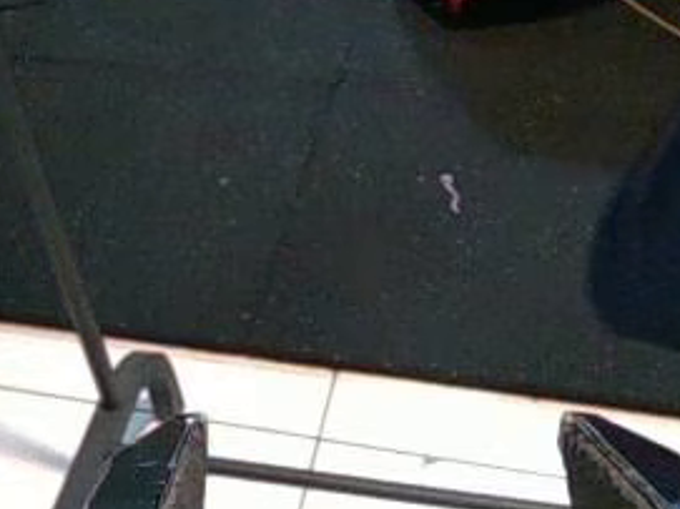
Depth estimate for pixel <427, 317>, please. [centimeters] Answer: Around 97.0 cm.
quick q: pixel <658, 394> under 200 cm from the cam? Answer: Yes
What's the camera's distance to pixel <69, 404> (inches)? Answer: Close to 35.4 in.
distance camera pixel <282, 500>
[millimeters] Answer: 834 mm, roughly.
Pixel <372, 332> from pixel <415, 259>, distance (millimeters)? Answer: I get 107 mm.
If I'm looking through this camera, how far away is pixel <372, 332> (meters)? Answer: I'd estimate 0.956 m.
